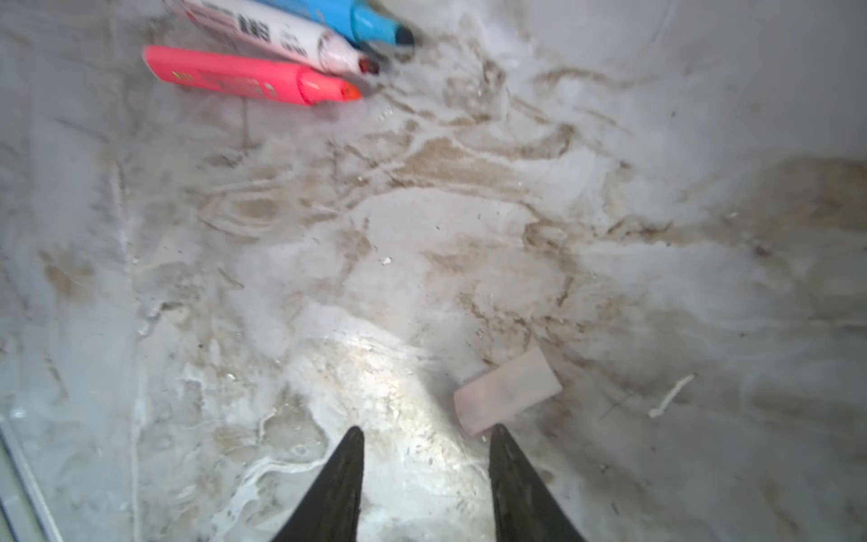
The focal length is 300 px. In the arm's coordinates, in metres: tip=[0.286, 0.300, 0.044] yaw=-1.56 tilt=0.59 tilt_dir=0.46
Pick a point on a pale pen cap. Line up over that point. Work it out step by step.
Pale pen cap: at (507, 392)
Spot straight below the gripper: (448, 410)
Gap right in the picture ~ 0.023 m
Gap up in the picture ~ 0.010 m
Picture right, in the arm's axes = (cos(yaw), sin(yaw)) = (cos(-1.56), sin(-1.56)) = (0.011, -1.000)
Picture up, in the arm's axes = (-sin(yaw), cos(yaw)) = (1.000, 0.011)
Move = gap right * picture right + gap up * picture up = 0.023 * (0.011, -1.000) + 0.010 * (1.000, 0.011) = (0.010, -0.023) m
Goal = tip + move = (0.286, 0.300) + (0.010, -0.023) = (0.296, 0.277) m
Length of the move = sqrt(0.010**2 + (-0.023)**2) = 0.025 m
Already lined up (within 0.02 m)? 0.025 >= 0.02, so no
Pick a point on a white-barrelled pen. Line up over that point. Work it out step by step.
White-barrelled pen: at (281, 35)
Spot straight below the gripper: (448, 410)
Gap right in the picture ~ -0.067 m
Gap up in the picture ~ 0.144 m
Picture right, in the arm's axes = (cos(yaw), sin(yaw)) = (cos(-1.56), sin(-1.56)) = (0.011, -1.000)
Picture up, in the arm's axes = (-sin(yaw), cos(yaw)) = (1.000, 0.011)
Move = gap right * picture right + gap up * picture up = -0.067 * (0.011, -1.000) + 0.144 * (1.000, 0.011) = (0.143, 0.069) m
Goal = tip + move = (0.286, 0.300) + (0.143, 0.069) = (0.429, 0.369) m
Length of the move = sqrt(0.143**2 + 0.069**2) = 0.159 m
Already lined up (within 0.02 m)? 0.159 >= 0.02, so no
